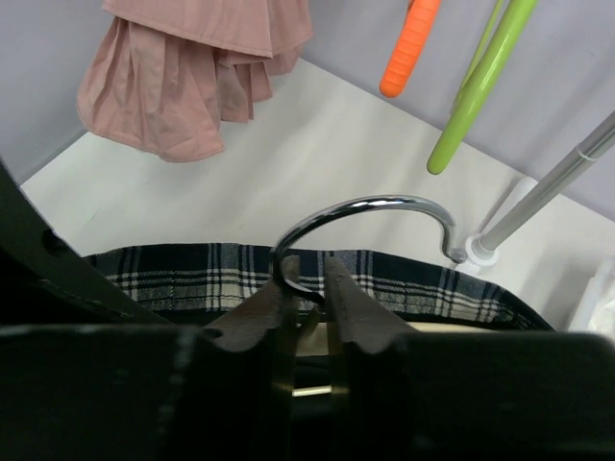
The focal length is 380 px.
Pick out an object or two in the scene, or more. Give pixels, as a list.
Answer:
- chrome hook [375, 204]

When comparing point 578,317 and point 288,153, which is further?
point 288,153

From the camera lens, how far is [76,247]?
52.9cm

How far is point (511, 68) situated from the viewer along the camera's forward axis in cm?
56.7

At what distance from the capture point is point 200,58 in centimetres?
34.7

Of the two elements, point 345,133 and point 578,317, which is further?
point 345,133

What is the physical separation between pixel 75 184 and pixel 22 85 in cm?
17.3

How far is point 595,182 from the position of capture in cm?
57.3

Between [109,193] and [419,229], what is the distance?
451 millimetres

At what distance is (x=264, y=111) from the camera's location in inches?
25.60

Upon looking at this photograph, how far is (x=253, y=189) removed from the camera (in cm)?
58.9

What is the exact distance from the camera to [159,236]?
1.798 ft

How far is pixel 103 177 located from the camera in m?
0.586

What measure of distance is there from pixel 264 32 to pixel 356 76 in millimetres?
440

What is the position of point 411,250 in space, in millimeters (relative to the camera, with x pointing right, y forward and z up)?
(166, 549, -58)

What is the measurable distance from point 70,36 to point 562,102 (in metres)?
0.754

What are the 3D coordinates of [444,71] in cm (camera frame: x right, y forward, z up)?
(23.8, 61.9, 21.5)
